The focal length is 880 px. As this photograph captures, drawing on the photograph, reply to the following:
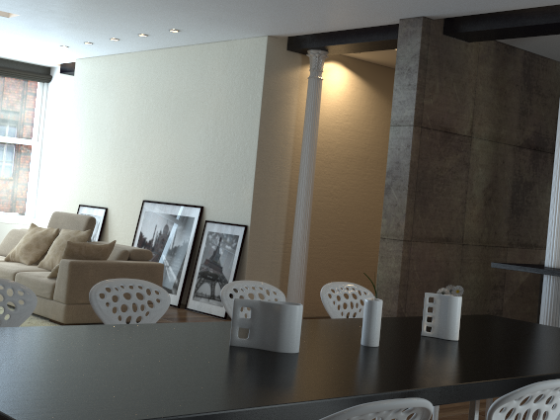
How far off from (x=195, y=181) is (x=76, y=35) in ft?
7.39

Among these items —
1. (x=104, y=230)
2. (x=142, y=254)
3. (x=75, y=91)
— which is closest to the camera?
(x=142, y=254)

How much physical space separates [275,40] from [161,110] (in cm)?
197

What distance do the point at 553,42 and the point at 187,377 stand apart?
6.80m

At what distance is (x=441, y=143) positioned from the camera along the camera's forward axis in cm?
795

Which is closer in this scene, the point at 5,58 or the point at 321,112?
the point at 321,112

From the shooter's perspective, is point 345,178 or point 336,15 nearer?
point 336,15

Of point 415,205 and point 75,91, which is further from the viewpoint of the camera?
point 75,91

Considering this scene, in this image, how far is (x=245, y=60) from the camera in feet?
30.8

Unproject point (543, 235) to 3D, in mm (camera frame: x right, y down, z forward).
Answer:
(2740, 264, 9206)

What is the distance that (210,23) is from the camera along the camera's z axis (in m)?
8.78

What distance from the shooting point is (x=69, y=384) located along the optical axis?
2.24m

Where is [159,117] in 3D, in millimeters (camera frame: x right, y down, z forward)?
(-1458, -1123, 10520)

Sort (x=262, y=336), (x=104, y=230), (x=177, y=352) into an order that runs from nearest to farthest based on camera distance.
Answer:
(x=177, y=352)
(x=262, y=336)
(x=104, y=230)

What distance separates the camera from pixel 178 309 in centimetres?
951

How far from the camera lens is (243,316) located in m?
4.39

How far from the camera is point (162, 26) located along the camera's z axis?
9153 mm

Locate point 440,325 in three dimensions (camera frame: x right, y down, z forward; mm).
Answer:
(686, 492, 3784)

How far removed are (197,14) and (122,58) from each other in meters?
3.07

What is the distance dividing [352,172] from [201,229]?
6.15 ft

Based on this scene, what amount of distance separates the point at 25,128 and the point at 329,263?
18.6 ft

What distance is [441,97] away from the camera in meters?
7.90

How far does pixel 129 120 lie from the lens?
11.0 metres
